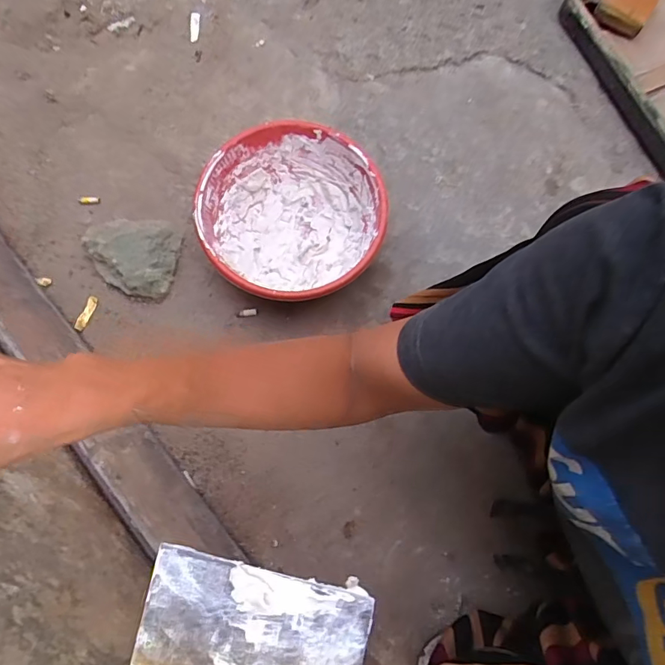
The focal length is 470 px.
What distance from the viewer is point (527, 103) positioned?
0.820 m

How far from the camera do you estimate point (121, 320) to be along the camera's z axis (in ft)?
2.299

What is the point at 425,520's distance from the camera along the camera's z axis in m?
0.642

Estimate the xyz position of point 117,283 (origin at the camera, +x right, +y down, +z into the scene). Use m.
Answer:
(-0.318, -0.072, 0.693)

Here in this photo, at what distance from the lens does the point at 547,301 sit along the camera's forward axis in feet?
0.847

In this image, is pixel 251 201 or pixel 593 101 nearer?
pixel 251 201

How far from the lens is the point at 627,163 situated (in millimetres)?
786

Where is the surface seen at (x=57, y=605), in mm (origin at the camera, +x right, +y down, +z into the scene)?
(-228, 226, 388)

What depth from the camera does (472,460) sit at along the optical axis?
2.119 ft

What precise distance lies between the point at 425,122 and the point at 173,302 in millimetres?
516

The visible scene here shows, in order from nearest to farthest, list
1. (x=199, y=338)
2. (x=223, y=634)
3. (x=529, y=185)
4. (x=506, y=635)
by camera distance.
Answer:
(x=223, y=634) < (x=506, y=635) < (x=199, y=338) < (x=529, y=185)

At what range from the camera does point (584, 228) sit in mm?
251

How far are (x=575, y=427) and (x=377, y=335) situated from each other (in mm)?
146

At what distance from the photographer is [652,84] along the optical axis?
784 mm

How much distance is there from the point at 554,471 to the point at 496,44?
832 millimetres

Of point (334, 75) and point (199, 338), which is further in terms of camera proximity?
point (334, 75)

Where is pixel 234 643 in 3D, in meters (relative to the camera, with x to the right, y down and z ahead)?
(-0.051, 0.163, 0.246)

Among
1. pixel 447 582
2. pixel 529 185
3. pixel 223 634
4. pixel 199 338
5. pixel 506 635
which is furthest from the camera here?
pixel 529 185

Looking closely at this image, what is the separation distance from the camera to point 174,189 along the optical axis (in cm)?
74.4

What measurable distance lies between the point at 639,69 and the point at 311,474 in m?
0.853

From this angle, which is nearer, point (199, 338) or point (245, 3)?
point (199, 338)

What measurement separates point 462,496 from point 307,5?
0.871 m

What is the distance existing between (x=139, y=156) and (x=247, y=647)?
74.5cm
